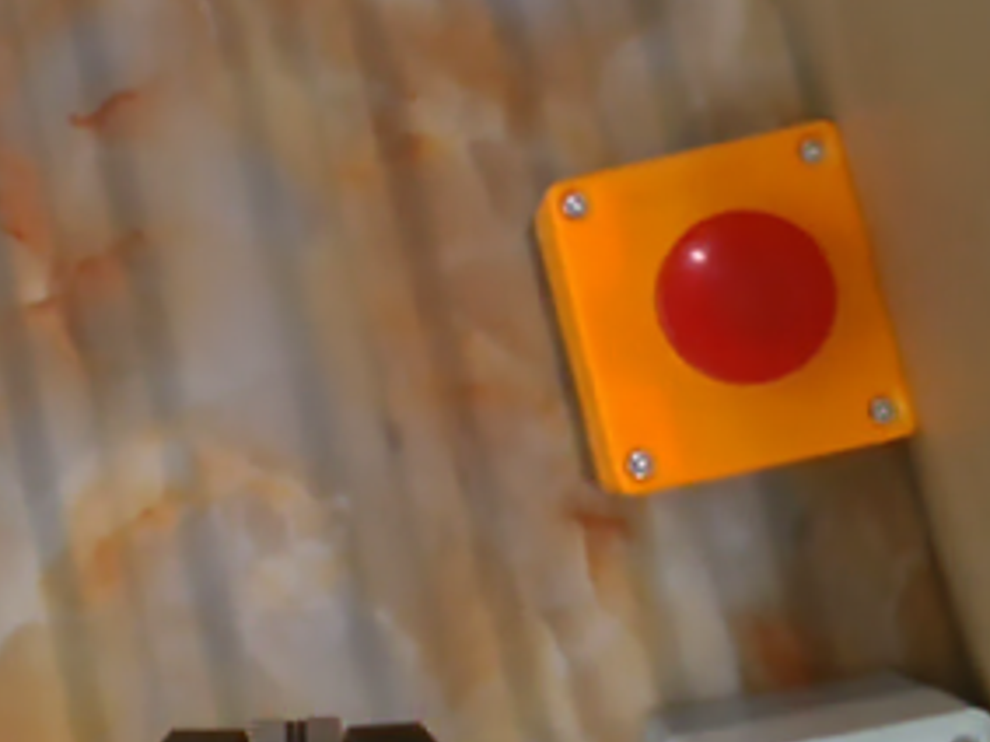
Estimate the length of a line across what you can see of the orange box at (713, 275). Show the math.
Real size ≈ 7.7 cm
Edges: (685, 155), (760, 468)
Size in pixels = sqrt((760 - 685)^2 + (468 - 155)^2) = 322 px
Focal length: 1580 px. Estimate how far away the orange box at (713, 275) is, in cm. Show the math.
Distance from the camera = focal length * real size / size in pixels = 1580 * 7.7 / 322 = 37.8 cm
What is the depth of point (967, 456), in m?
0.321
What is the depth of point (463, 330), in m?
0.444
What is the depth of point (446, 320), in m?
0.445
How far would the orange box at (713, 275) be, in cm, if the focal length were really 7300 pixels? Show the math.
Distance from the camera = focal length * real size / size in pixels = 7300 * 7.7 / 322 = 174.6 cm
